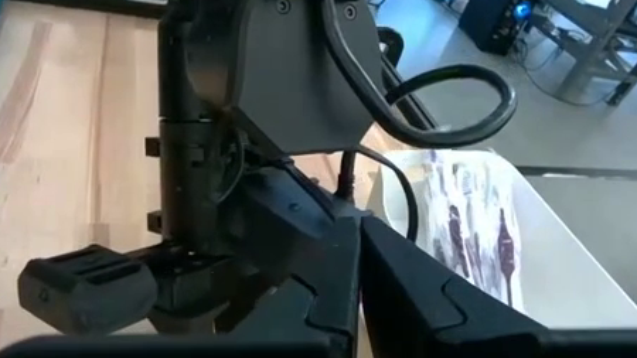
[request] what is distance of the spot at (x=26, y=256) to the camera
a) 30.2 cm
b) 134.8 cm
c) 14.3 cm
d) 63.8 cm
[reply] a
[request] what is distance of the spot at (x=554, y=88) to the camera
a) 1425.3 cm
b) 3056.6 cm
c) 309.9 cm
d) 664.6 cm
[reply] c
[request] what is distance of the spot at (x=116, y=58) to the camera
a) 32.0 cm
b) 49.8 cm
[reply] b
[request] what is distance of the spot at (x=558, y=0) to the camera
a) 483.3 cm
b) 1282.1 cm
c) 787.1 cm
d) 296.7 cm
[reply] d
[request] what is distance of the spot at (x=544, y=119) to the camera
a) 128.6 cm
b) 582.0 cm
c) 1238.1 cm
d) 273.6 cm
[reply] d
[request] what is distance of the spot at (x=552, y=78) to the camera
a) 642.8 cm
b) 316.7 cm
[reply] b
